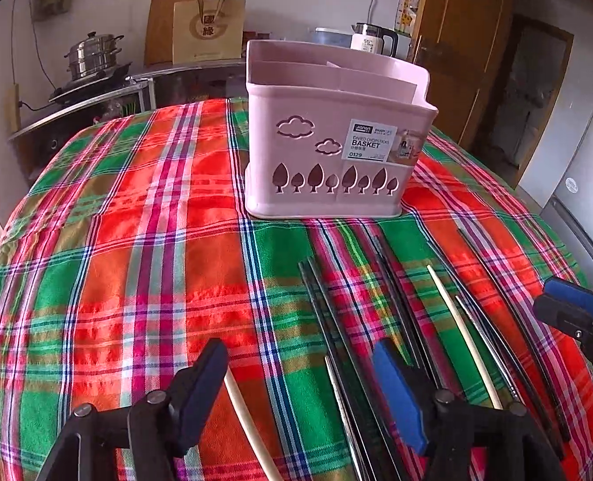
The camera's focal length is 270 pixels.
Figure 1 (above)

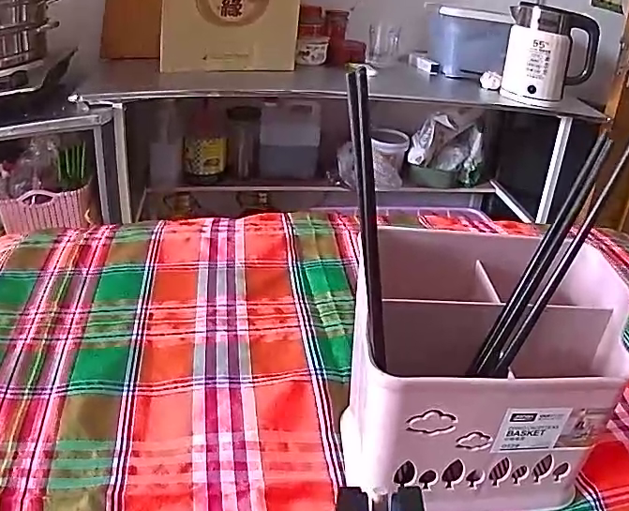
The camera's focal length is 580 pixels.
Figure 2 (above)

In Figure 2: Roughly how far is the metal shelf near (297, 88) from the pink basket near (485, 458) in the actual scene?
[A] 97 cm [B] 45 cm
A
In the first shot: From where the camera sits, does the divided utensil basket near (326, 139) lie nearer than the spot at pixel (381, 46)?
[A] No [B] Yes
B
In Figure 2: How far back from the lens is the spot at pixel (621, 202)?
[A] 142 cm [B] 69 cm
A
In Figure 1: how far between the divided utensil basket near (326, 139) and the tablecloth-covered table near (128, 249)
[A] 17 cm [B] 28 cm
A
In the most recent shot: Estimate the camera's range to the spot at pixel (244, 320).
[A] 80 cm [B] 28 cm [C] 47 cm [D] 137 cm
C
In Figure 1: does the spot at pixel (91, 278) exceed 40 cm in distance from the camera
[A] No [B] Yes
A
